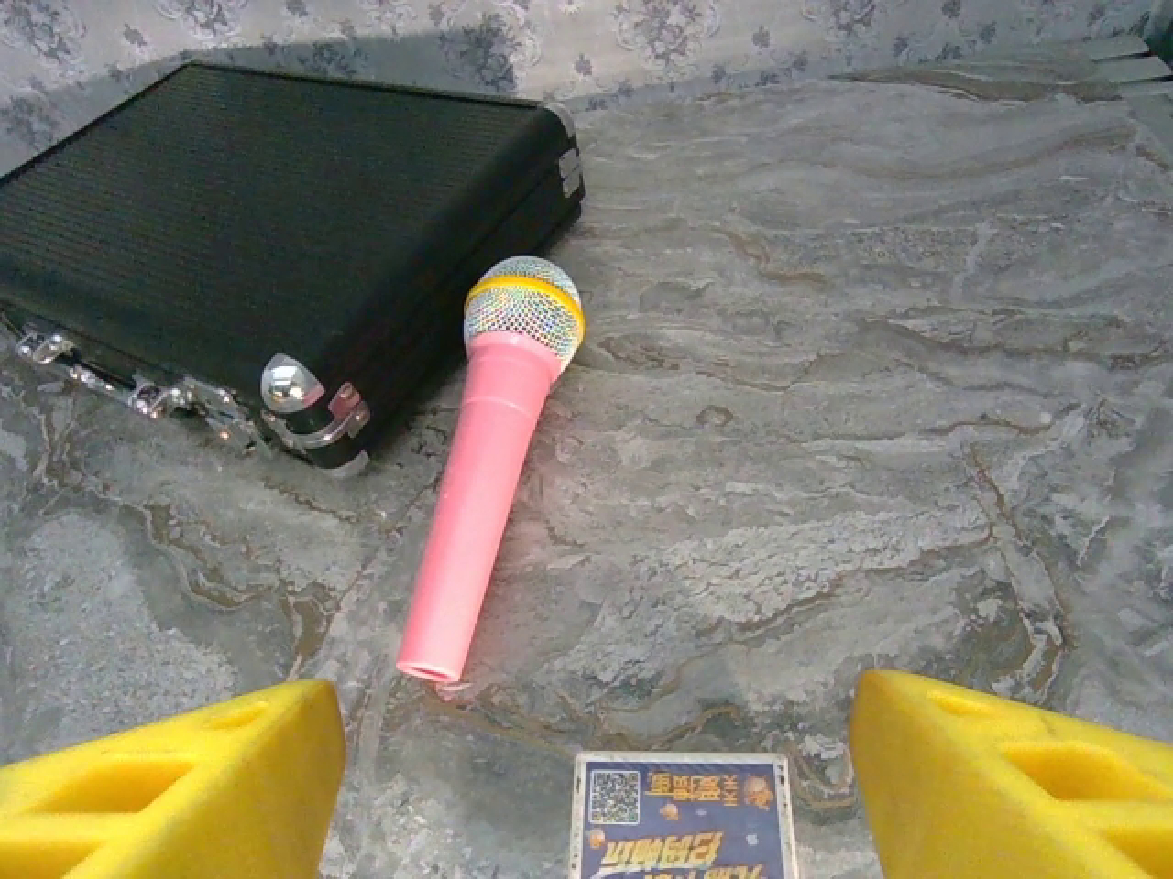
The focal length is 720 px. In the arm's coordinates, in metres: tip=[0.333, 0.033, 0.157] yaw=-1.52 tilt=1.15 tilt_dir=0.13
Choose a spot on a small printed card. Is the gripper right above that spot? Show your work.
Small printed card: pixel (684, 815)
Spot straight below the gripper: (677, 873)
Error right in the image ≈ 0.003 m
Error up in the image ≈ 0.013 m
Image right, in the arm's axes = (cos(yaw), sin(yaw)) = (cos(-1.52), sin(-1.52)) = (0.051, -0.999)
Image up, in the arm's axes = (-sin(yaw), cos(yaw)) = (0.999, 0.051)
Move = error right * image right + error up * image up = 0.003 * (0.051, -0.999) + 0.013 * (0.999, 0.051) = (0.013, -0.002) m
Goal = tip + move = (0.333, 0.033) + (0.013, -0.002) = (0.346, 0.031) m
Distance to move = sqrt(0.013^2 + (-0.002)^2) = 0.013 m
Lined up (within 0.02 m)? 0.013 < 0.02, so yes
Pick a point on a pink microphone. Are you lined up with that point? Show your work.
Pink microphone: pixel (484, 467)
Spot straight below the gripper: (677, 873)
Error right in the image ≈ -0.058 m
Error up in the image ≈ 0.129 m
Image right, in the arm's axes = (cos(yaw), sin(yaw)) = (cos(-1.52), sin(-1.52)) = (0.051, -0.999)
Image up, in the arm's axes = (-sin(yaw), cos(yaw)) = (0.999, 0.051)
Move = error right * image right + error up * image up = -0.058 * (0.051, -0.999) + 0.129 * (0.999, 0.051) = (0.126, 0.065) m
Goal = tip + move = (0.333, 0.033) + (0.126, 0.065) = (0.459, 0.098) m
Distance to move = sqrt(0.126^2 + 0.065^2) = 0.142 m
Lined up (within 0.02 m)? 0.142 >= 0.02, so no
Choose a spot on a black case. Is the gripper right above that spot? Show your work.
Black case: pixel (237, 184)
Spot straight below the gripper: (677, 873)
Error right in the image ≈ -0.181 m
Error up in the image ≈ 0.286 m
Image right, in the arm's axes = (cos(yaw), sin(yaw)) = (cos(-1.52), sin(-1.52)) = (0.051, -0.999)
Image up, in the arm's axes = (-sin(yaw), cos(yaw)) = (0.999, 0.051)
Move = error right * image right + error up * image up = -0.181 * (0.051, -0.999) + 0.286 * (0.999, 0.051) = (0.276, 0.195) m
Goal = tip + move = (0.333, 0.033) + (0.276, 0.195) = (0.609, 0.228) m
Distance to move = sqrt(0.276^2 + 0.195^2) = 0.338 m
Lined up (within 0.02 m)? 0.338 >= 0.02, so no
